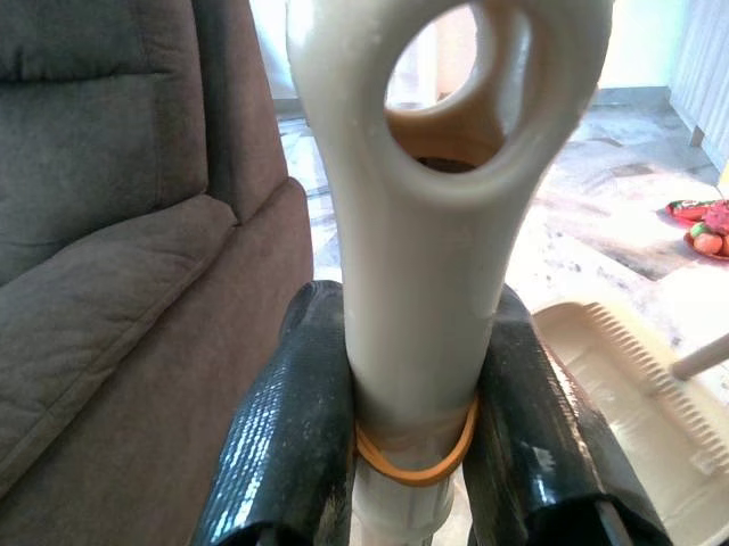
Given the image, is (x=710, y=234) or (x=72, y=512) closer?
(x=72, y=512)

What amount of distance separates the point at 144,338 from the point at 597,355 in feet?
1.778

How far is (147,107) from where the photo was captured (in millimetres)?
605

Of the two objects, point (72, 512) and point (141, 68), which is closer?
point (72, 512)

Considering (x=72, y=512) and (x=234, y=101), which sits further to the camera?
(x=234, y=101)

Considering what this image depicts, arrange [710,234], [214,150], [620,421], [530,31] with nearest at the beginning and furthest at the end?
[530,31]
[620,421]
[214,150]
[710,234]

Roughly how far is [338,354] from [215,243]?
0.641 metres

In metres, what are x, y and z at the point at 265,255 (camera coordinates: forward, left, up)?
(0.797, 0.176, 0.029)

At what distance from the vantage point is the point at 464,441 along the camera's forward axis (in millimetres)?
70

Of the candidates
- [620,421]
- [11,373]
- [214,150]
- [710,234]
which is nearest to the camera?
[11,373]

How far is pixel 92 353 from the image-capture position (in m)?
0.477

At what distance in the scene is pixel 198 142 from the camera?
0.673m

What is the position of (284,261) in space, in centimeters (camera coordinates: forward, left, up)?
(86.4, 15.6, 2.0)

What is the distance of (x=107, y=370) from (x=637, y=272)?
49.53 inches

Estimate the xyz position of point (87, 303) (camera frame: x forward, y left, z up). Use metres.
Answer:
(0.507, 0.309, -0.034)

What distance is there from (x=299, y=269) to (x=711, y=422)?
0.691 meters

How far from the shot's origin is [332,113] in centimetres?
6.2

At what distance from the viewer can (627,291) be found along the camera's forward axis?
3.898 ft

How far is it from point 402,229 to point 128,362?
541mm

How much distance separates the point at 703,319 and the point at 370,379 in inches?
50.83

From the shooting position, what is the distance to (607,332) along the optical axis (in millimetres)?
547

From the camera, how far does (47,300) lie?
0.499 metres

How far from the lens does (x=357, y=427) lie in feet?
0.224
